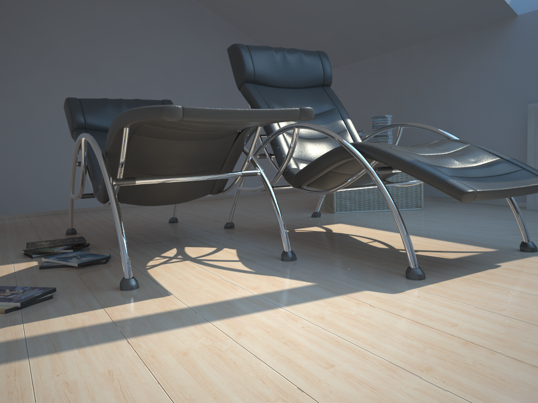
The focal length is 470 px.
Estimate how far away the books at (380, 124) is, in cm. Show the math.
Opposite edges: (381, 115), (381, 142)
Actual size ≈ 23.6 cm
Size in the image = 142 - 115 = 27 px
Distance = focal length × actual size / size in the image = 470 × 23.6 / 27 = 410.8 cm
